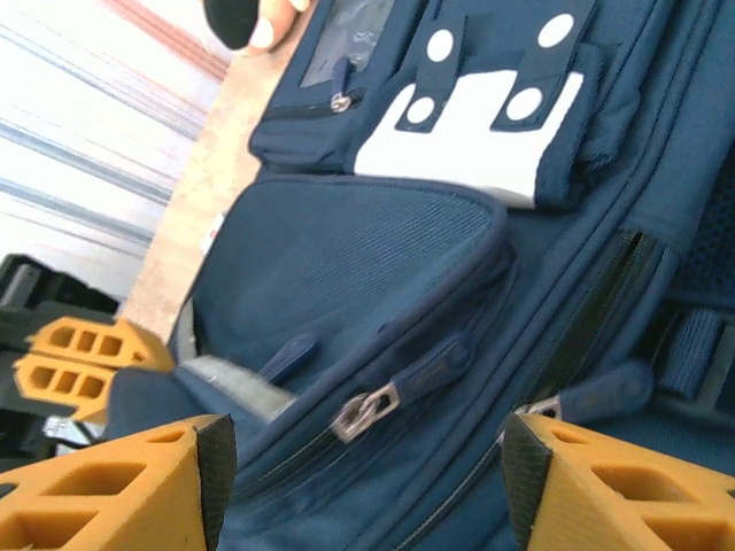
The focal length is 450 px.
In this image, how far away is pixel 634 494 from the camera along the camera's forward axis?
0.236ft

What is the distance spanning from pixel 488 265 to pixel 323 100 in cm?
17.0

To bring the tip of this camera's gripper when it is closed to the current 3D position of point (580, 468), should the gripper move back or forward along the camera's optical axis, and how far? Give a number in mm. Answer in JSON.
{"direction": "back", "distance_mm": 26}

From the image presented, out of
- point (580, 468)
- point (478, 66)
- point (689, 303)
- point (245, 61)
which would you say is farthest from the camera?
point (245, 61)

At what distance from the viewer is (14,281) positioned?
233 mm

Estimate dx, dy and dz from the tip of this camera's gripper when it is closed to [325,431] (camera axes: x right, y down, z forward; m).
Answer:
(-0.016, 0.017, 0.056)

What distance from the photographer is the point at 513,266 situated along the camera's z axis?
0.517 ft

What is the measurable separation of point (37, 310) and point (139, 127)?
0.560 meters

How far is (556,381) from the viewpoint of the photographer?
0.140 meters

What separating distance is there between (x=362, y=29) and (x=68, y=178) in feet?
1.866

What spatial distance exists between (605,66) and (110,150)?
0.706 metres

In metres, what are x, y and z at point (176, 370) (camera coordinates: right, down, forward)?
(-0.093, 0.046, 0.215)

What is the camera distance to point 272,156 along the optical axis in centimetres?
28.3

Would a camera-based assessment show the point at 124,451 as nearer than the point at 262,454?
Yes

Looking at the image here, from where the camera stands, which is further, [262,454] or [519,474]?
[262,454]

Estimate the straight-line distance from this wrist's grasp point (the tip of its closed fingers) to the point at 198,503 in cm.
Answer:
3.5

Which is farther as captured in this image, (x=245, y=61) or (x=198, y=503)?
(x=245, y=61)

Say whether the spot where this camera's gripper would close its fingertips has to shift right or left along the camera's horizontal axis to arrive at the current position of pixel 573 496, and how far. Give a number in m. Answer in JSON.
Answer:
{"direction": "right", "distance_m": 0.028}

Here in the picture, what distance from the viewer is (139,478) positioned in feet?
0.217

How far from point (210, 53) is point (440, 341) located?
2.405 ft

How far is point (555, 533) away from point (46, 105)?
770mm

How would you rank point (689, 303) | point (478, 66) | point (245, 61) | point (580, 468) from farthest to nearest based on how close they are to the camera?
point (245, 61)
point (478, 66)
point (689, 303)
point (580, 468)

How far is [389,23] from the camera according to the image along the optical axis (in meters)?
0.263

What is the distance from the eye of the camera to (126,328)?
0.735 feet

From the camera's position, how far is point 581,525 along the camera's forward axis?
6.1cm

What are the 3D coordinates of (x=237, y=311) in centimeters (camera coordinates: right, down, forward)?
(-7.6, 2.2, 25.9)

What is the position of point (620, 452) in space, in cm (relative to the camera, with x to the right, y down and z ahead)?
(4.1, 2.9, 7.3)
